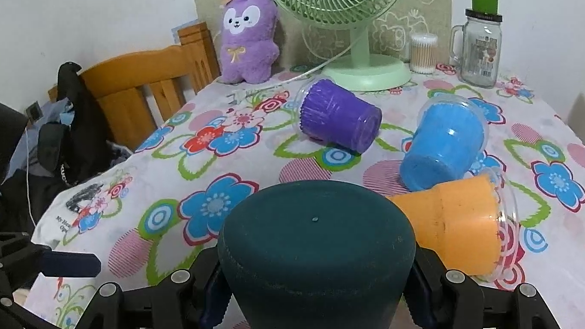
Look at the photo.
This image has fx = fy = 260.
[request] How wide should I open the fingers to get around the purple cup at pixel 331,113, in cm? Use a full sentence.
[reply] Width-wise, the purple cup at pixel 331,113 comes in at 6.1 cm.
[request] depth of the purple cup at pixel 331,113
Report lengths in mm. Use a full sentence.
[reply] The purple cup at pixel 331,113 is at a depth of 272 mm.
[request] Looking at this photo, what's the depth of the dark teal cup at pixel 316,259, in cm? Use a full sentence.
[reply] The estimated depth of the dark teal cup at pixel 316,259 from the camera is 6.7 cm.
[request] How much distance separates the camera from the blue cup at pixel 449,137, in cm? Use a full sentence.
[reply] The range from the camera to the blue cup at pixel 449,137 is 20.4 cm.
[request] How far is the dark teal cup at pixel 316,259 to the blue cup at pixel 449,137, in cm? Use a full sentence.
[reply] A straight line from the dark teal cup at pixel 316,259 to the blue cup at pixel 449,137 would be 18.2 cm long.
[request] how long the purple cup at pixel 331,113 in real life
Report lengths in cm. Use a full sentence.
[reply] Along its longest axis, the purple cup at pixel 331,113 measures 10.0 cm.
